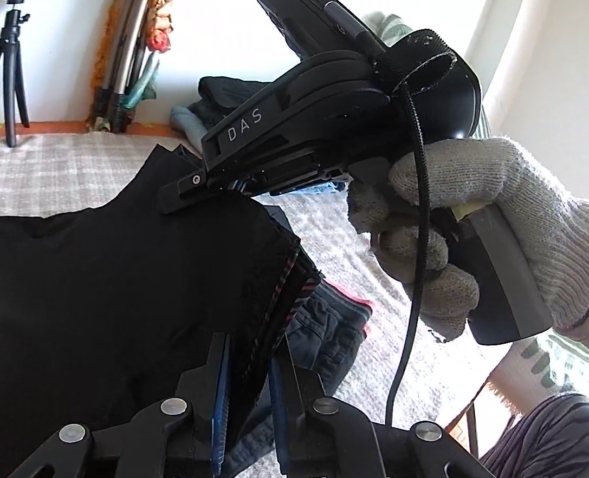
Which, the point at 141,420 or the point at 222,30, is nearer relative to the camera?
the point at 141,420

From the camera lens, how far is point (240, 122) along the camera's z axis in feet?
0.417

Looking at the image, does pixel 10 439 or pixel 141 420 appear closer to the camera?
pixel 141 420

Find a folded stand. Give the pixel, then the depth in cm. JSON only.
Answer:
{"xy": [130, 58], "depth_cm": 40.6}

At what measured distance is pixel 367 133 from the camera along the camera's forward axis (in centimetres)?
13.6

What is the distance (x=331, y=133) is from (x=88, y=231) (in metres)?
0.196

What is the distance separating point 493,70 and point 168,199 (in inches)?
50.09

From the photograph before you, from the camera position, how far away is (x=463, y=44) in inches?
36.79

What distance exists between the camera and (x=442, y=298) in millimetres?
129

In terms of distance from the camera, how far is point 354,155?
14.4 cm

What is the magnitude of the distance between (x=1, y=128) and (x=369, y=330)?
0.617 m

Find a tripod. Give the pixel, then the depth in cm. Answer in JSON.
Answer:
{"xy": [12, 58], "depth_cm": 27.9}

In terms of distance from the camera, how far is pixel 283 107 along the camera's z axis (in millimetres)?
114

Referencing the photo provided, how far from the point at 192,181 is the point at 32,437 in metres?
0.171

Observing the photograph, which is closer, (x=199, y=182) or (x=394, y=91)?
(x=394, y=91)

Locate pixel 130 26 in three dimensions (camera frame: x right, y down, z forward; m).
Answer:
(-0.230, -0.323, 0.378)

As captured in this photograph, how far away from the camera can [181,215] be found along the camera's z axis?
0.602 ft

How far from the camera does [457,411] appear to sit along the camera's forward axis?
27.2cm

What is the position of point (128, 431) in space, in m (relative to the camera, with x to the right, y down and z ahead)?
(-0.038, 0.045, 0.061)
